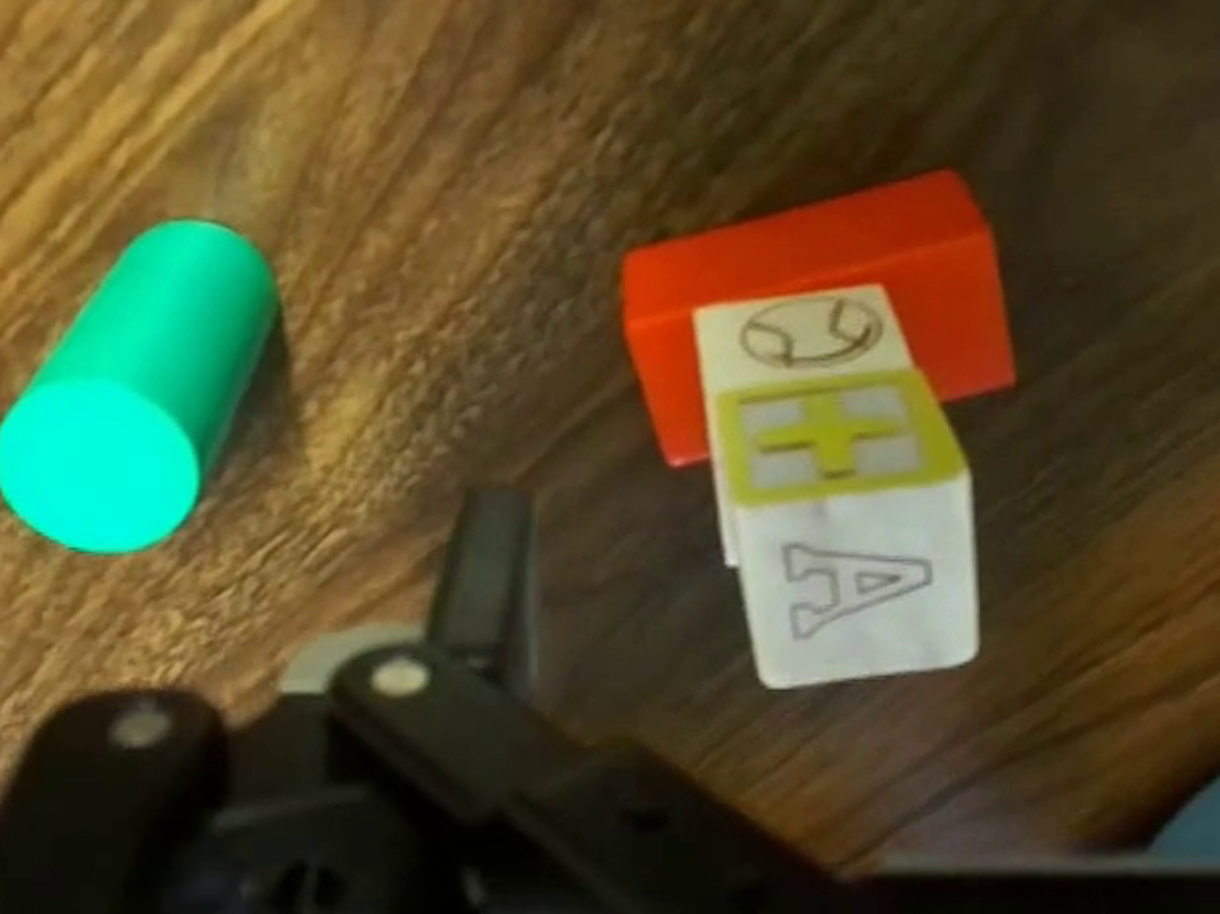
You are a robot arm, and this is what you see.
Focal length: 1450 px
[request] Is it untrue that the green cylinder @ (111, 434) is not left of the red block @ (899, 237)?
[reply] yes
[request] Suppose two grippers wait at opposite side edges of the image. Which one, right or left, has the longer reach to the green cylinder @ (111, 434)?
[reply] right
[request] If you pan a magnifier upward starting at the photo's bottom edge, which of the green cylinder @ (111, 434) or the red block @ (899, 237) does it pass over first?
[reply] the green cylinder
